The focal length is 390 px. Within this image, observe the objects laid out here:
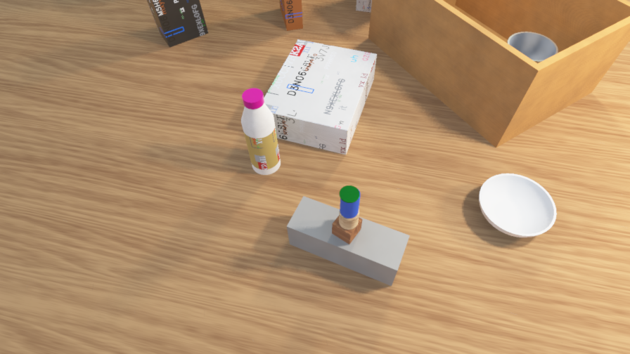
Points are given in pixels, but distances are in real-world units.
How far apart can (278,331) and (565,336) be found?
14.68 inches

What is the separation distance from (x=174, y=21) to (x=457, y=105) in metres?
0.61

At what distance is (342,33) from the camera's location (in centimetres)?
89.6

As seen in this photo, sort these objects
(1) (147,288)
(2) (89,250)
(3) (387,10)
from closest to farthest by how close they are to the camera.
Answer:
(1) (147,288) < (2) (89,250) < (3) (387,10)

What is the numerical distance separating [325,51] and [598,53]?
0.46 m

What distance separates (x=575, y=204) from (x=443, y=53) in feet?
1.09

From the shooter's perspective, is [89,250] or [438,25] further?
[438,25]

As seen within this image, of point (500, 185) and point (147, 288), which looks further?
point (500, 185)

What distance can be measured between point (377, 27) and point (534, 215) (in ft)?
1.60

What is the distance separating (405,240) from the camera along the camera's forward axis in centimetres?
53.0

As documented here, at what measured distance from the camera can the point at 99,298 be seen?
1.808 ft

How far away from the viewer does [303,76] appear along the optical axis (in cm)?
71.7

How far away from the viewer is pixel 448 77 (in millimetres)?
717

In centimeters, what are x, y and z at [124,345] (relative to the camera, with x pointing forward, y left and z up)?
(51.4, 24.9, -22.0)

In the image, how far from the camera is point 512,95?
24.05 inches

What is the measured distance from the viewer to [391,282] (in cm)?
54.0

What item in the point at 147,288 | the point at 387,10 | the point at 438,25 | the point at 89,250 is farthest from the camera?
the point at 387,10

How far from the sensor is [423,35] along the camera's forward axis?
0.72 metres

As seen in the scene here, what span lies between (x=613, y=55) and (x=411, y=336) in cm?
59.8

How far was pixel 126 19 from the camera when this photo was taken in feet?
3.11

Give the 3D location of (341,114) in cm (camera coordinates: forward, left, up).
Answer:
(65.8, -4.4, 10.4)

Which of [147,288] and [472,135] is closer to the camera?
[147,288]

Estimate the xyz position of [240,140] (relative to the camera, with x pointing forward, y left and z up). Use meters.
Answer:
(0.715, 0.135, 0.066)
